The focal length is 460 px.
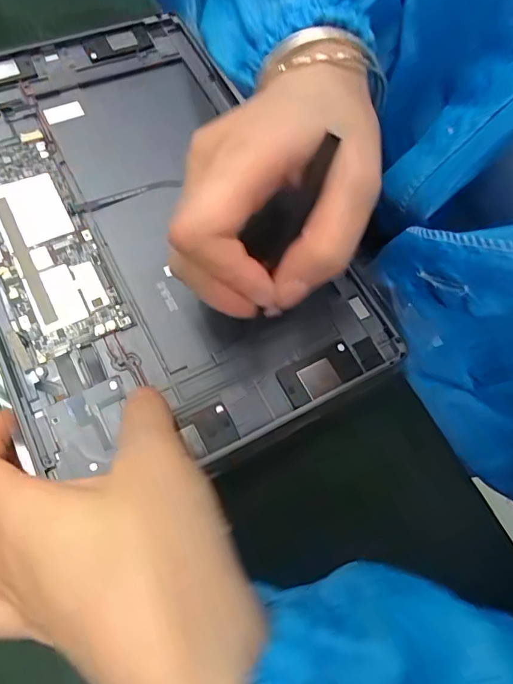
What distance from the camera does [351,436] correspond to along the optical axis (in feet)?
0.824

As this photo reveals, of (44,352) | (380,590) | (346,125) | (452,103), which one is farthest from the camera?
(452,103)

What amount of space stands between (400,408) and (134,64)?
251 millimetres

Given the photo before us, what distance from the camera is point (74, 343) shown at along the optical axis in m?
0.195

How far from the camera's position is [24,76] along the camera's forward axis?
244 mm

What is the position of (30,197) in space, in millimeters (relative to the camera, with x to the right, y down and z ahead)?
(-113, -72, 217)

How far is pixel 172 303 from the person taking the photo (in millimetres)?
213

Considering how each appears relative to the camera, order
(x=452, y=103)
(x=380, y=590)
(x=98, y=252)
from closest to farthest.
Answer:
1. (x=380, y=590)
2. (x=98, y=252)
3. (x=452, y=103)

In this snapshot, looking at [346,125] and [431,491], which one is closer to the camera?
[346,125]

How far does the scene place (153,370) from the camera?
0.198 meters

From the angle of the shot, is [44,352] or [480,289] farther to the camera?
[480,289]

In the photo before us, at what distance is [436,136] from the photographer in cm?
24.4

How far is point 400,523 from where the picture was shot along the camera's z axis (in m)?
0.227

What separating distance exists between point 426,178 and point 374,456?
143 millimetres

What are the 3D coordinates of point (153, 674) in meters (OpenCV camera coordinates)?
(-0.024, 0.076, 0.107)

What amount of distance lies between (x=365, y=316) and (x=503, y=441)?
141 mm

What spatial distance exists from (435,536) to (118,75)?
0.973 ft

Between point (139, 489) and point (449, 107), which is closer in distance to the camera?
point (139, 489)

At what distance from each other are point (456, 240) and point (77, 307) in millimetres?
173

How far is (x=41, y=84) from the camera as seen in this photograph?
9.66 inches

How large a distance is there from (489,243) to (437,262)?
2.8 centimetres

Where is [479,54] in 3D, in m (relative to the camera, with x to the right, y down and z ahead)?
(0.105, -0.137, 0.222)

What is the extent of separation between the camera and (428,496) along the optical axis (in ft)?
0.762
